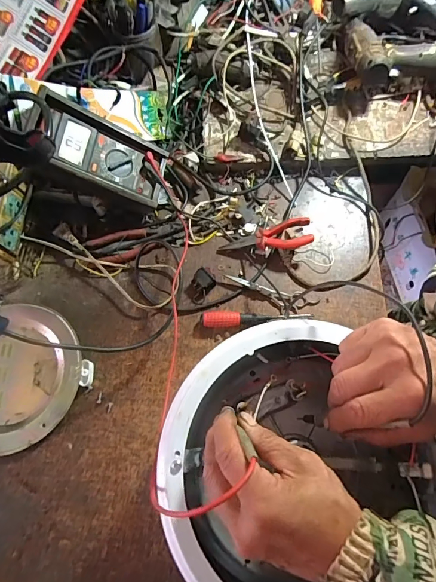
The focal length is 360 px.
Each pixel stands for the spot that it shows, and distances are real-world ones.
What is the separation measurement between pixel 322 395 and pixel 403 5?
69.2 centimetres

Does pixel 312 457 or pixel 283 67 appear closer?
pixel 312 457

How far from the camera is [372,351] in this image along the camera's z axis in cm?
28.8

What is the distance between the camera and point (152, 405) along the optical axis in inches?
19.81

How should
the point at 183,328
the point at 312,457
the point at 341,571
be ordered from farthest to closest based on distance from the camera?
the point at 183,328 → the point at 312,457 → the point at 341,571

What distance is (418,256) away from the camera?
3.782 ft

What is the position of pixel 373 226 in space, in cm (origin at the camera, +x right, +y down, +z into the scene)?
(25.6, -10.6, 60.1)

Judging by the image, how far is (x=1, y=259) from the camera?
1.545 ft

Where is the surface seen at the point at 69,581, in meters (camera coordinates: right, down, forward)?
(-0.174, 0.340, 0.427)

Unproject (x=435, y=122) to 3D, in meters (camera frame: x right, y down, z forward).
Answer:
(0.374, -0.290, 0.627)

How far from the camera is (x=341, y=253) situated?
1.926 ft

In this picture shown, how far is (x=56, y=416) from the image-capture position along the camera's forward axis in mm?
487

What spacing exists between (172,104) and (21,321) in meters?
0.450

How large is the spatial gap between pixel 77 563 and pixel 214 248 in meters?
0.452

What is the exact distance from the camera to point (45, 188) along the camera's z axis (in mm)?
581

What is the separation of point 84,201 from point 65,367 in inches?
10.26

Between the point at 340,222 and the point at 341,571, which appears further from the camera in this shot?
the point at 340,222

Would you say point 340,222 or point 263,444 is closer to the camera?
point 263,444

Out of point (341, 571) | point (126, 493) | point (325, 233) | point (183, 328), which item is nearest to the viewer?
point (341, 571)

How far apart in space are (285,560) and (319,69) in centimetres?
72.5

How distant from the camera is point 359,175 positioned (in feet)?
2.096

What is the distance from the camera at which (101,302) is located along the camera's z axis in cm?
56.1

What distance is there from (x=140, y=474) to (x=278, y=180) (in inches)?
19.73
